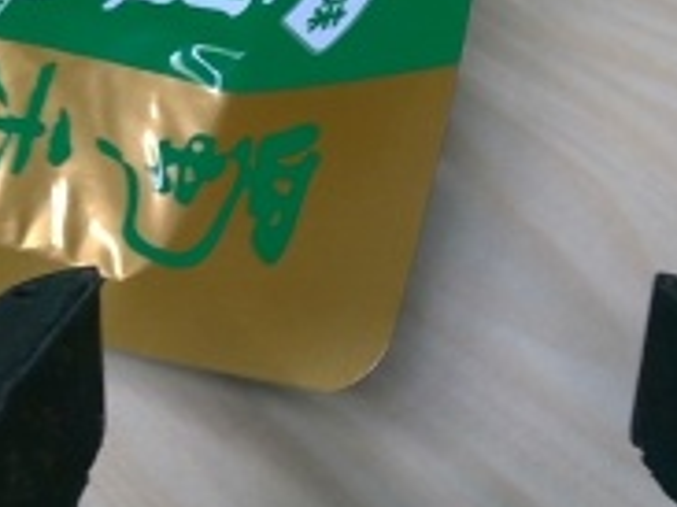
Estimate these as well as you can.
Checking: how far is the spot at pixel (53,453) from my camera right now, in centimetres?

7.6 cm

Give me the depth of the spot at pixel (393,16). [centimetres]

16.1 cm

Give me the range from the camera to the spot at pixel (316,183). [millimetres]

152 mm

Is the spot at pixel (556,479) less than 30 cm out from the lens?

yes

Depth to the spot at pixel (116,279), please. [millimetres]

152 mm

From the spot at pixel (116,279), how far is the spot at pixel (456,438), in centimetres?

7.0 cm

